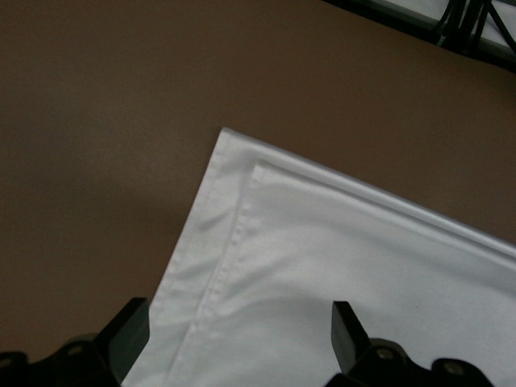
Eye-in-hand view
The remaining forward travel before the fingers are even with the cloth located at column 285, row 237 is 14.0 cm.
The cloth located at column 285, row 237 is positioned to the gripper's right.
